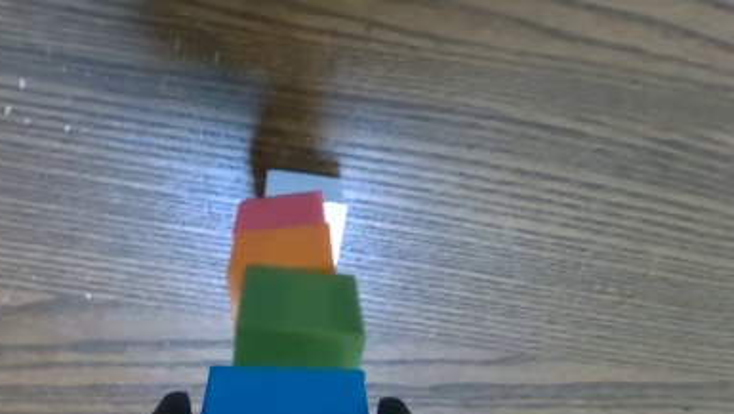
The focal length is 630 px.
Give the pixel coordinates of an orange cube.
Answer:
(277, 260)

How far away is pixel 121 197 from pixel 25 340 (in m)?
0.075

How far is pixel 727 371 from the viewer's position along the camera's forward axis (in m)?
0.267

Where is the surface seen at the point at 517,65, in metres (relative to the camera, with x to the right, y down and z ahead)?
(0.047, -0.045, 0.213)

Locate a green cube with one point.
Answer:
(300, 317)

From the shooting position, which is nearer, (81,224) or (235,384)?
(235,384)

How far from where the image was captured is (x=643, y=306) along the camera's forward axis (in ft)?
0.825

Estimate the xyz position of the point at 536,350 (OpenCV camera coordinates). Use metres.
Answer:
(0.065, 0.056, 0.253)

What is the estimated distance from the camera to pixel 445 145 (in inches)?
8.65

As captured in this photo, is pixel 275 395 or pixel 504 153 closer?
pixel 275 395

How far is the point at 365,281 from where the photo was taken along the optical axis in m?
0.234

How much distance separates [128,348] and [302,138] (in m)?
0.108

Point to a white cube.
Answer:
(302, 184)

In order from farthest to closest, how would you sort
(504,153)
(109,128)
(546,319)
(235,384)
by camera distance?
(546,319) > (504,153) > (109,128) > (235,384)

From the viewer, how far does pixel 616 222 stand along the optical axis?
0.780 ft

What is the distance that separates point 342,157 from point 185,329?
0.090 m

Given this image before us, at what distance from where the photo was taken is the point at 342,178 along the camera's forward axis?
219 millimetres

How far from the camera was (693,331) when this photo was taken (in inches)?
10.17

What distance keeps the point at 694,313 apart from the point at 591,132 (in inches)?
3.45

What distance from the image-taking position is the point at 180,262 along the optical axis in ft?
0.730
